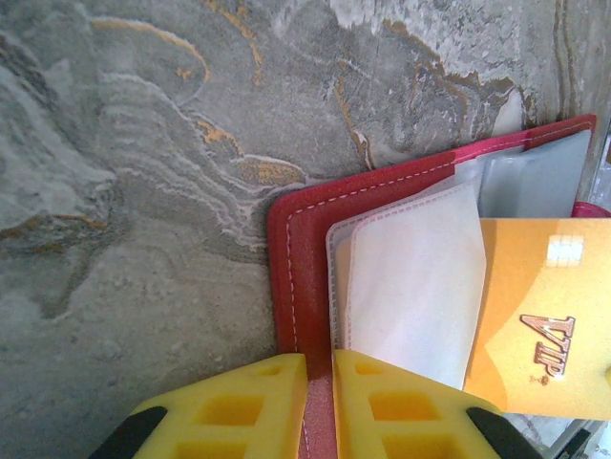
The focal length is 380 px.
How far from the camera would you say point 388,114 is?
Answer: 9 cm.
i need the depth for the gold credit card at 535,306
Answer: Around 12 cm.
Looking at this photo, is point 383,186 farther from the camera than point 477,302?
Answer: Nope.
What is the distance between the camera and point 339,234?
Answer: Somewhere near 8 cm.
